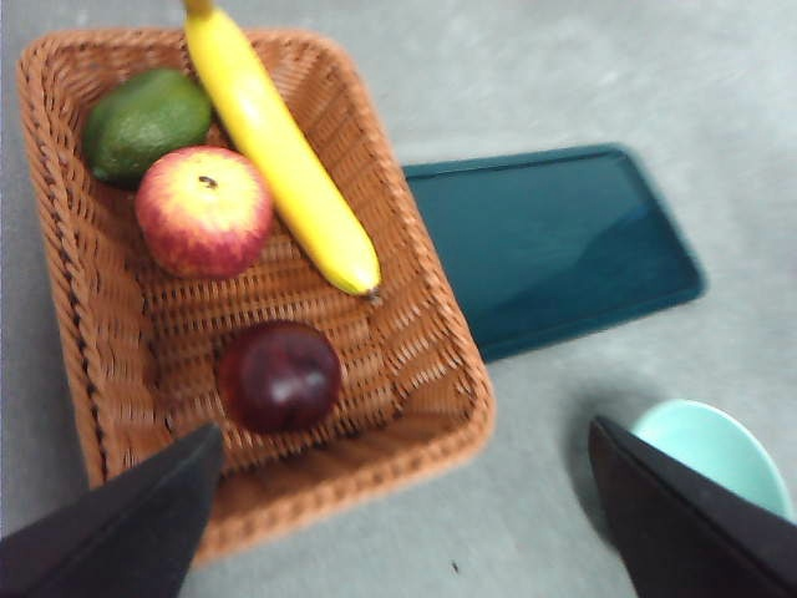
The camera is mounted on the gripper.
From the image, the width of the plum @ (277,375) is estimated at 60 mm.
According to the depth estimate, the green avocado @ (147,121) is 313 mm from the camera.
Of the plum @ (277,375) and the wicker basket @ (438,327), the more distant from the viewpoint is the wicker basket.
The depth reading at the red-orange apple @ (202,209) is 286 mm.
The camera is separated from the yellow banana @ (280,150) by 342 mm.
